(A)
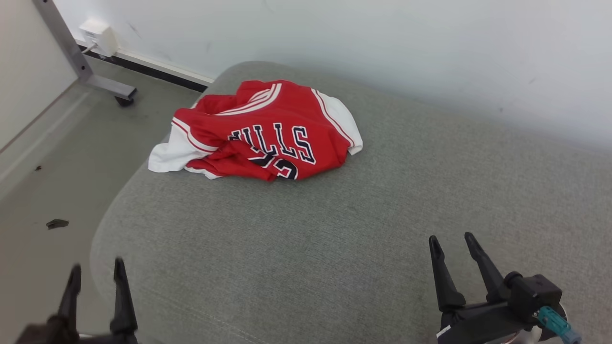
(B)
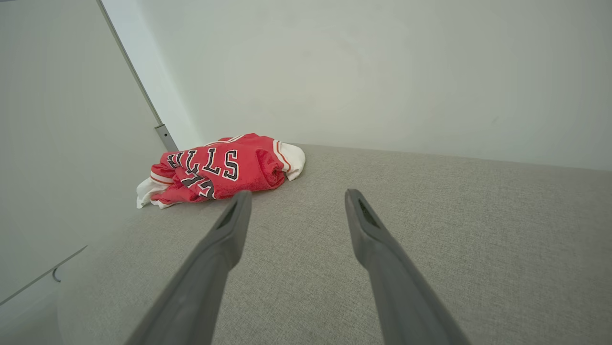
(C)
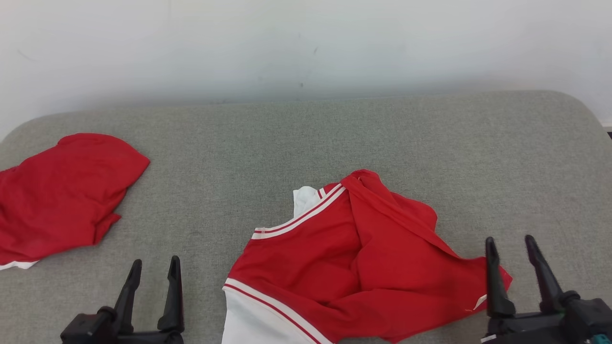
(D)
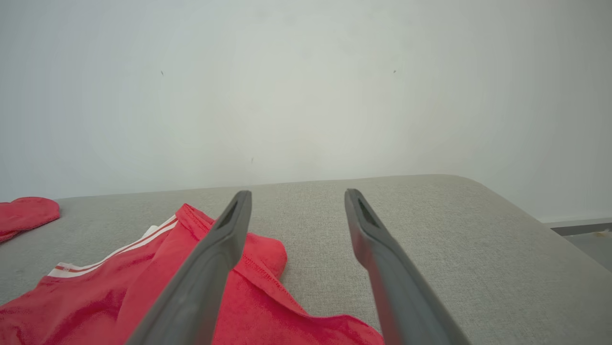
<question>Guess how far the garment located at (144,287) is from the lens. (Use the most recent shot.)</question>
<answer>I'd estimate 19.2 centimetres.</answer>
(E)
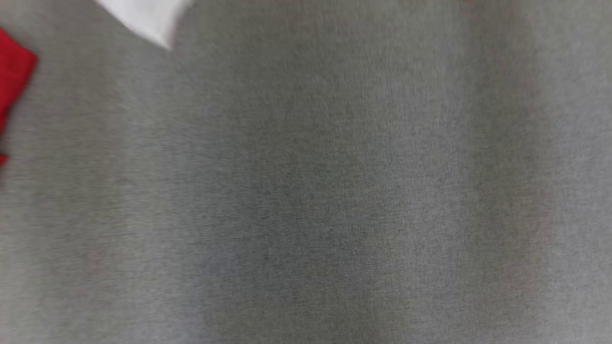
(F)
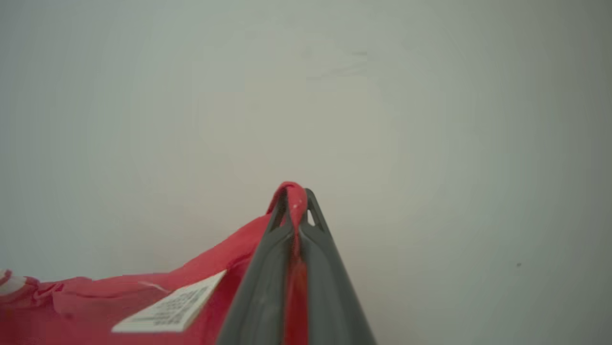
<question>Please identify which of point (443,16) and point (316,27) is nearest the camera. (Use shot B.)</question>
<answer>I'd say point (443,16).</answer>
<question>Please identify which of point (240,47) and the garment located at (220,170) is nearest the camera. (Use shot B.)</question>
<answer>The garment located at (220,170), by the look of it.</answer>
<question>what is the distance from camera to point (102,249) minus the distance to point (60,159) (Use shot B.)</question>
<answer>Roughly -45.5 centimetres.</answer>
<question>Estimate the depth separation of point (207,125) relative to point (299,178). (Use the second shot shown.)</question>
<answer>Roughly 69.4 centimetres.</answer>
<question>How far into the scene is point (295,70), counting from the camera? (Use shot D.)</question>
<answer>It's roughly 58.2 centimetres from the lens.</answer>
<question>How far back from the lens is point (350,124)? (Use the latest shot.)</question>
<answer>Estimated at 32.6 centimetres.</answer>
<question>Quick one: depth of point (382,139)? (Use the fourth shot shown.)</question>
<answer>It's 64.3 centimetres away.</answer>
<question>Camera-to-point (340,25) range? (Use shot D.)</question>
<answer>About 54.5 centimetres from the camera.</answer>
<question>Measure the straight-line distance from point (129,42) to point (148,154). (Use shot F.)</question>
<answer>It's about 18.0 centimetres.</answer>
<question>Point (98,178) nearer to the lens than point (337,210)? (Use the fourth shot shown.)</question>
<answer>no</answer>
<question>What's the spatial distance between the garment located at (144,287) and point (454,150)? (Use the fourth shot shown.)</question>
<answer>About 73.9 centimetres.</answer>
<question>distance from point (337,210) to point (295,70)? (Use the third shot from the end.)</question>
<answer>Roughly 38.4 centimetres.</answer>
